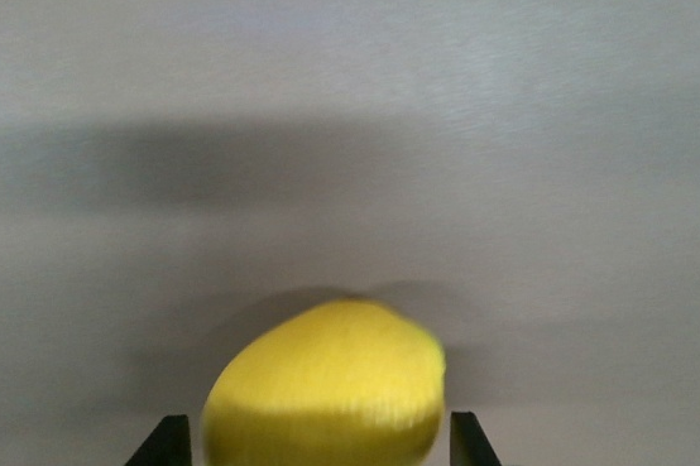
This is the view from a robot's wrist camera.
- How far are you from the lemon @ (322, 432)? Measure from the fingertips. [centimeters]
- 2.6 cm
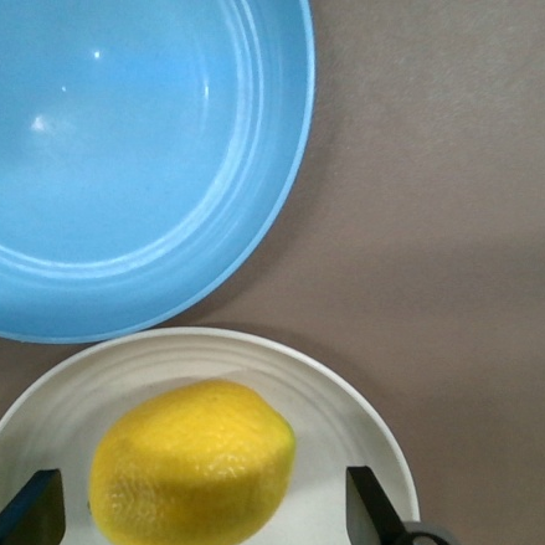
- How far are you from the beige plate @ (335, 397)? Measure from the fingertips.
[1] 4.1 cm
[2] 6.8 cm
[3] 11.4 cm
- 2
